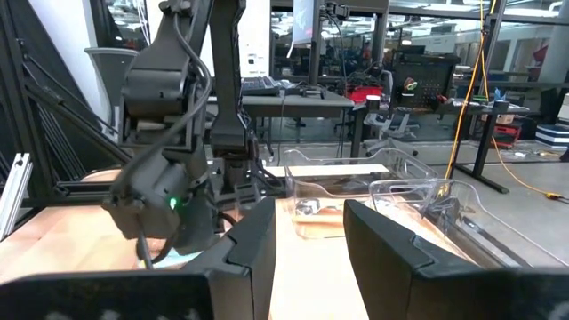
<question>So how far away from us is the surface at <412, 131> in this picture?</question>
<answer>Its depth is about 3.59 m.</answer>
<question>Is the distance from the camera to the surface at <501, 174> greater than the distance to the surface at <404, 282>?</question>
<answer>yes</answer>
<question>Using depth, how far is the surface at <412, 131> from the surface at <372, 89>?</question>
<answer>About 1.31 m apart.</answer>
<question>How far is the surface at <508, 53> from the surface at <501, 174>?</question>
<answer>About 1.75 m, straight-line.</answer>
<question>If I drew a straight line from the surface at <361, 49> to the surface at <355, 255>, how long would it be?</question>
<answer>About 3.79 m.</answer>
